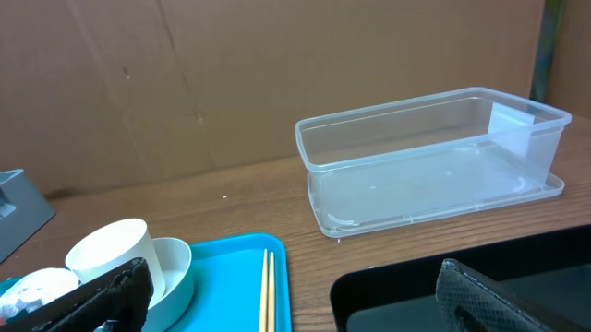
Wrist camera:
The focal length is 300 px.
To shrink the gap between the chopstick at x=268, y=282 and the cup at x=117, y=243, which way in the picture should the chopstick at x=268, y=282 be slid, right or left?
left

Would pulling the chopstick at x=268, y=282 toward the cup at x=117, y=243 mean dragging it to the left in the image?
yes

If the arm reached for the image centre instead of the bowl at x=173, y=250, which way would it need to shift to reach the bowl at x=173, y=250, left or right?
left

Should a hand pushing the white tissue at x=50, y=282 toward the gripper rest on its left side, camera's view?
yes

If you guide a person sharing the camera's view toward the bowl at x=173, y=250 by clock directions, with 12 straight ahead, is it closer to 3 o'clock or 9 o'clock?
9 o'clock

